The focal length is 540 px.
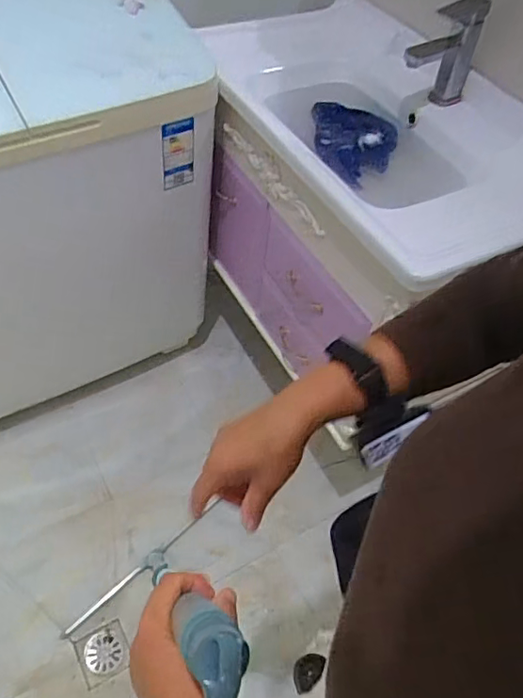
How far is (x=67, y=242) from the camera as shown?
41.57 inches

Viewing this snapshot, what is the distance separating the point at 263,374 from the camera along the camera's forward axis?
64.00 inches

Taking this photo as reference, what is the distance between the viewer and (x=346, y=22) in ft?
3.60

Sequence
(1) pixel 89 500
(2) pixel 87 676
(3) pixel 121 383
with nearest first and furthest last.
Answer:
(2) pixel 87 676
(1) pixel 89 500
(3) pixel 121 383

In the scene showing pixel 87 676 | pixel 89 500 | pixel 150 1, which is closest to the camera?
pixel 150 1

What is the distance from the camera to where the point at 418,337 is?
454mm

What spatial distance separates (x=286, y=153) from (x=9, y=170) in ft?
1.45

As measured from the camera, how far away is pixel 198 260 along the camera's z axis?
130.1cm

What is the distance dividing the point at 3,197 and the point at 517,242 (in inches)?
32.20

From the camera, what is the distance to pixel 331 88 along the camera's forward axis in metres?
1.10

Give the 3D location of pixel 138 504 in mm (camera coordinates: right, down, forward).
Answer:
(-307, 388, 1346)

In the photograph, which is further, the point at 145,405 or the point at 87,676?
the point at 145,405

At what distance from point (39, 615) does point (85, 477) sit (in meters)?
0.33

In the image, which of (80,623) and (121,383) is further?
(121,383)

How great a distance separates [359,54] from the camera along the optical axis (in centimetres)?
109.1

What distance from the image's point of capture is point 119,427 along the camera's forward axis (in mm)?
1455

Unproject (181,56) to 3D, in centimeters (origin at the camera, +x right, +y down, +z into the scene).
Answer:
(-15.2, -54.9, 102.0)

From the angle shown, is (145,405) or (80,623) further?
(145,405)

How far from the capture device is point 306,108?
41.69 inches

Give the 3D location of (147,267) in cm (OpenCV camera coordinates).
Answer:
(-26.0, -18.6, 122.6)

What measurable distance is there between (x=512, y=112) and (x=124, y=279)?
83.9cm

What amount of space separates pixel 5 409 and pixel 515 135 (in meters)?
1.27

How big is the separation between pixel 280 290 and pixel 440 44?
1.689 ft
